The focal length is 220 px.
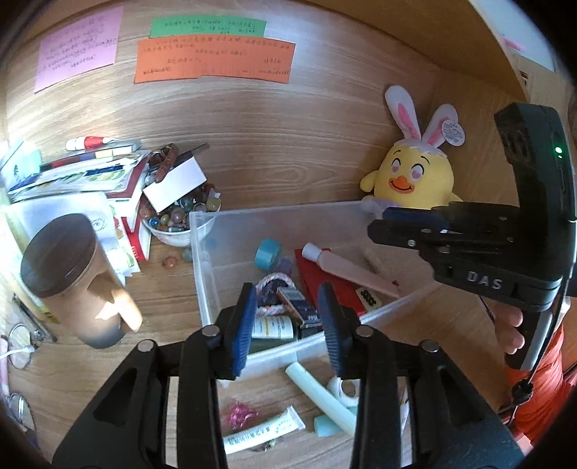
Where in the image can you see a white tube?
(264, 430)

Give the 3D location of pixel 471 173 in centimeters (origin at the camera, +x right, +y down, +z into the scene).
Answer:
(33.9, -11.0, 29.6)

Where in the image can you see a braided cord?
[275, 281]

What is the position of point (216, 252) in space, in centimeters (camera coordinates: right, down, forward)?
(-8.8, 2.4, 26.2)

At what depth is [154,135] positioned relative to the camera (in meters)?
0.236

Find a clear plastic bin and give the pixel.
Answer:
(206, 274)

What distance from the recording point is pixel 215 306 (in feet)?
0.711

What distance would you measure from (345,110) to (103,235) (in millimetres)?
374

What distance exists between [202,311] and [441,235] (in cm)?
16.3

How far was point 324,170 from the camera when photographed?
38.3 cm

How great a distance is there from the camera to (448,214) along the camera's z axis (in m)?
0.145

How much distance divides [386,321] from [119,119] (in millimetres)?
422

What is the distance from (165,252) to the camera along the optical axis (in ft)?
0.869

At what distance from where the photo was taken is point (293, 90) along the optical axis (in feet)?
0.877

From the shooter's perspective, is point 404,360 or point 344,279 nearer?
point 404,360

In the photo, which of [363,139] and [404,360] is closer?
[404,360]

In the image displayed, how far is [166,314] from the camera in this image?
8.00 inches

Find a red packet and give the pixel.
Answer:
[323, 277]

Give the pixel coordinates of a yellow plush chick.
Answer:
(411, 173)

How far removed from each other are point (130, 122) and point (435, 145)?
47.9cm

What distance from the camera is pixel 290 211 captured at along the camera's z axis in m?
0.262

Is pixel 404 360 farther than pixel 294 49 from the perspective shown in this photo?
No

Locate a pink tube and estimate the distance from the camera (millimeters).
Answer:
(346,268), 263 millimeters
